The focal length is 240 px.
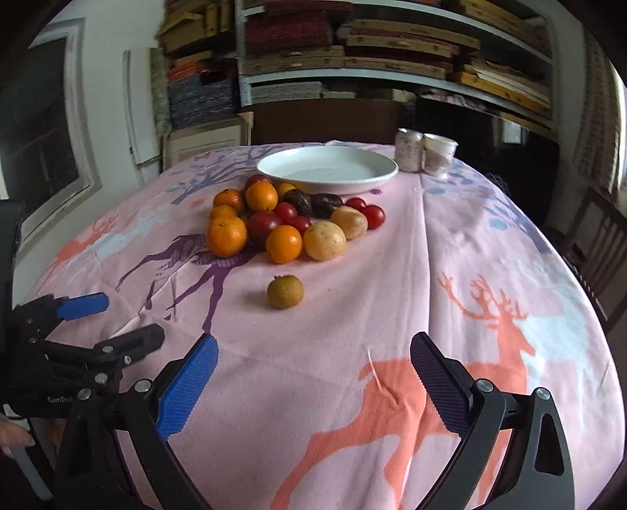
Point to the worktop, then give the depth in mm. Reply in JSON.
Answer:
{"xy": [451, 251], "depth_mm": 242}

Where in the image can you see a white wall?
(106, 98)

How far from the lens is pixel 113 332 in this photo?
16.7 centimetres

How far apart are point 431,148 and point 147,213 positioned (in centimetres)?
57.4

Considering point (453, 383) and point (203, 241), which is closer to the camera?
point (453, 383)

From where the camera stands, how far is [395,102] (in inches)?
38.22

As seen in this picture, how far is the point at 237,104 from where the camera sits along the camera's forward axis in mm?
1166

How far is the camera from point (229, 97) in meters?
1.141

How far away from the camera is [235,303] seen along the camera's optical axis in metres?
0.203

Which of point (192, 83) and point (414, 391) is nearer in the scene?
point (414, 391)

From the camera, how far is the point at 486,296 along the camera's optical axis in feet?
0.622

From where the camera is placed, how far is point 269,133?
3.863ft

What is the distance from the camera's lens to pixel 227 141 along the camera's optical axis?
1.179 m

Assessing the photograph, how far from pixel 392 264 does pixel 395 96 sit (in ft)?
4.038

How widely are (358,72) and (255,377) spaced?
1.348 meters

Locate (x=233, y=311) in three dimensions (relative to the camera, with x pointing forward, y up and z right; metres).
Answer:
(0.195, -0.037, -0.069)

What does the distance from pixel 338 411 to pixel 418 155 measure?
498 millimetres

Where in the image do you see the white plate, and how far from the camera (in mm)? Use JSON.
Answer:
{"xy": [327, 170], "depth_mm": 459}

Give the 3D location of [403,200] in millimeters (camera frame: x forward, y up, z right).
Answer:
(350, 105, 138)

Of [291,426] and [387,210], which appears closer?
[291,426]
